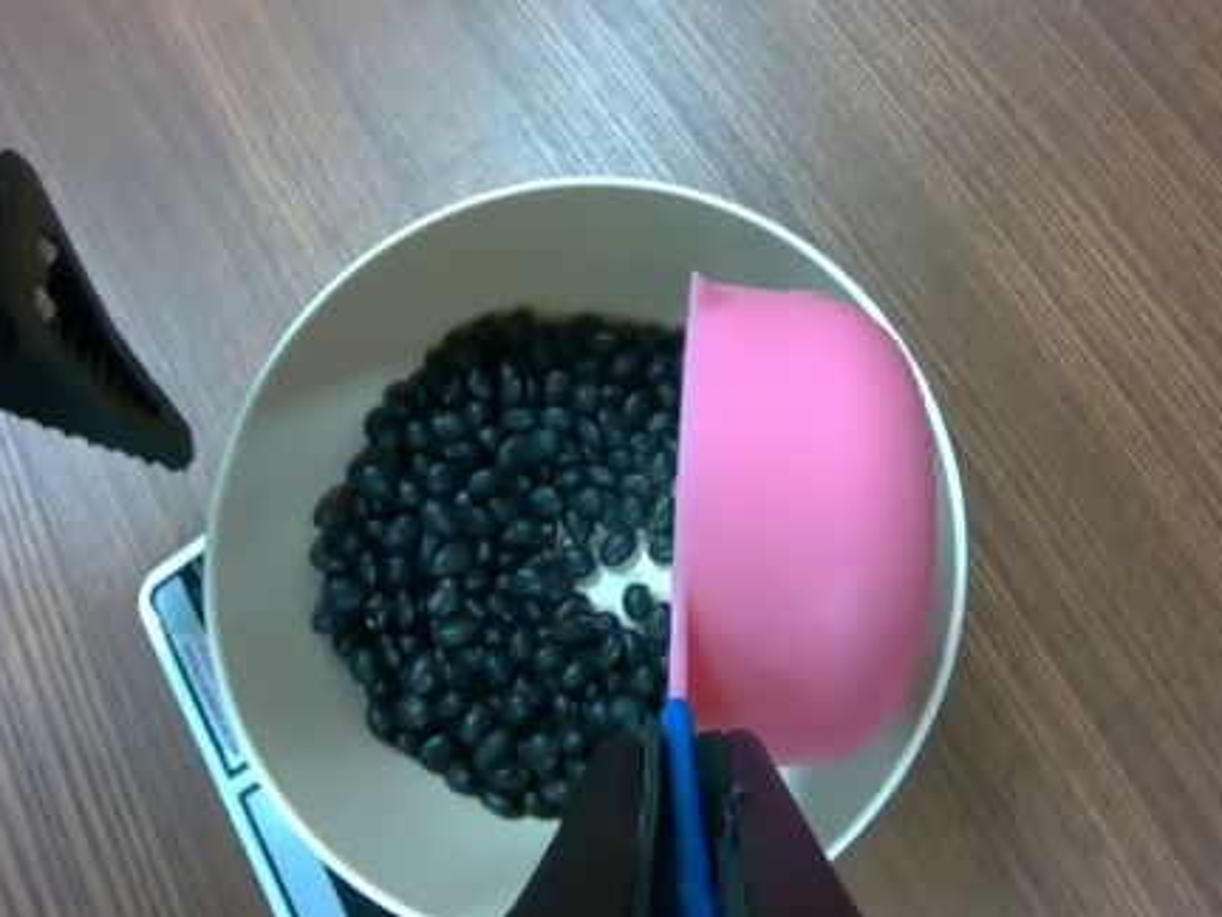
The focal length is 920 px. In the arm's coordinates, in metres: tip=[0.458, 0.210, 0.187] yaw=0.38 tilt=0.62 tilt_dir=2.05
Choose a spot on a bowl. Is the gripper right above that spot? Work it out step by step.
Bowl: at (278, 417)
Where the gripper would land: (740, 670)
Gap right in the image ≈ -0.108 m
Gap up in the image ≈ 0.062 m
Image right, in the arm's axes = (cos(yaw), sin(yaw)) = (cos(0.38), sin(0.38)) = (0.929, 0.371)
Image up, in the arm's axes = (-sin(yaw), cos(yaw)) = (-0.371, 0.929)
Move = gap right × image right + gap up × image up = -0.108 × (0.929, 0.371) + 0.062 × (-0.371, 0.929) = (-0.123, 0.018) m
Target = tip + move = (0.458, 0.210) + (-0.123, 0.018) = (0.335, 0.228) m
Length of the move = √((-0.123)² + 0.018²) = 0.124 m
Lined up (within 0.02 m)? 0.124 ≥ 0.02, so no
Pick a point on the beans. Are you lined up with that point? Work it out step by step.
Beans: at (487, 584)
Where the gripper would land: (740, 670)
Gap right in the image ≈ -0.066 m
Gap up in the image ≈ 0.024 m
Image right, in the arm's axes = (cos(yaw), sin(yaw)) = (cos(0.38), sin(0.38)) = (0.929, 0.371)
Image up, in the arm's axes = (-sin(yaw), cos(yaw)) = (-0.371, 0.929)
Move = gap right × image right + gap up × image up = -0.066 × (0.929, 0.371) + 0.024 × (-0.371, 0.929) = (-0.070, -0.002) m
Target = tip + move = (0.458, 0.210) + (-0.070, -0.002) = (0.388, 0.208) m
Length of the move = √((-0.070)² + (-0.002)²) = 0.070 m
Lined up (within 0.02 m)? 0.070 ≥ 0.02, so no
